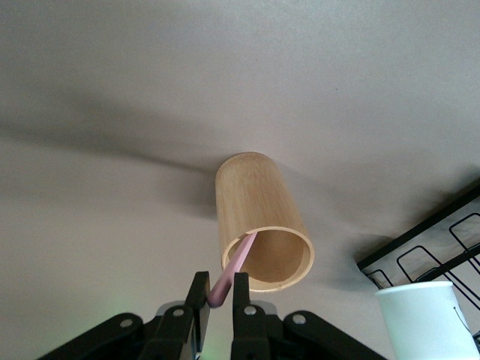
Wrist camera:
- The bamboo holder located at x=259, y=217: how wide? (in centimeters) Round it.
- roughly 7 cm
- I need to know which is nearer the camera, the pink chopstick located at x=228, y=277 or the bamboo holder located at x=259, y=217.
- Closer: the pink chopstick
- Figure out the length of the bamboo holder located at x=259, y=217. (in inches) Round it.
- Estimated 6 in.
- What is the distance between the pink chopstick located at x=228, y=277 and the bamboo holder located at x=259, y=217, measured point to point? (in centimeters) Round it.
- roughly 8 cm
